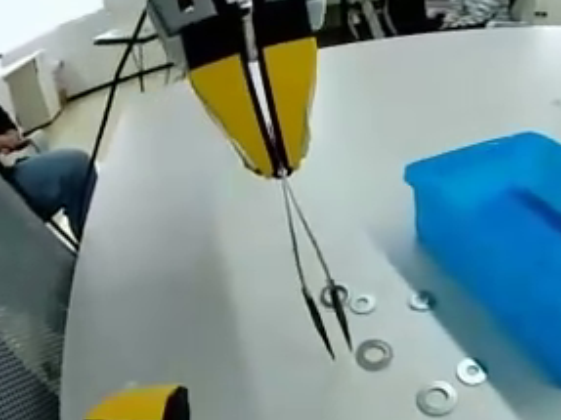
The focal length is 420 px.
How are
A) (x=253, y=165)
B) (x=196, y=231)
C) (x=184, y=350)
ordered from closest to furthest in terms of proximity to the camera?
(x=253, y=165) → (x=184, y=350) → (x=196, y=231)

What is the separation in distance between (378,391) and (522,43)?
80.0 cm

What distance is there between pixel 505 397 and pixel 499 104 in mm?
397

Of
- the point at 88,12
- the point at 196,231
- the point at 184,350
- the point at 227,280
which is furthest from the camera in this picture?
the point at 88,12

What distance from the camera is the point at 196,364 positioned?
226 millimetres

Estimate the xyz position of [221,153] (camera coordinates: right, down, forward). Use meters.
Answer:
(-0.066, -0.061, 0.452)

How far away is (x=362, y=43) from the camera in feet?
2.587

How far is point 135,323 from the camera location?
263 millimetres

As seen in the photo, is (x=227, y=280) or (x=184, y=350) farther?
(x=227, y=280)

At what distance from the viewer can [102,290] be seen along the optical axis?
0.298 meters

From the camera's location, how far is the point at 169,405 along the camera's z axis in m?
0.103

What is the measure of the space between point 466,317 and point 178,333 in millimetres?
174

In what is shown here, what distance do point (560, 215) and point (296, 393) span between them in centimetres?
22.2

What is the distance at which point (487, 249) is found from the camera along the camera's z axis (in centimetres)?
18.6

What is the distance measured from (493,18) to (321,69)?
170.5cm

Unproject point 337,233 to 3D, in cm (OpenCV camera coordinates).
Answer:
(4.1, 1.7, 29.7)

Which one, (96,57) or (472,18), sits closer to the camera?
(472,18)

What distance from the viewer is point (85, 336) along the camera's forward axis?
0.261 meters

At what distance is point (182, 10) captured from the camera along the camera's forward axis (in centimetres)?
15.2

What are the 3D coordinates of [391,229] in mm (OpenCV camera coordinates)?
(79, 14, 288)

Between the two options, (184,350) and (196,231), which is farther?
(196,231)

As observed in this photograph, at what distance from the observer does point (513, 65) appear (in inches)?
22.55

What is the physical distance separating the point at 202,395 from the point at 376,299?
0.117 meters
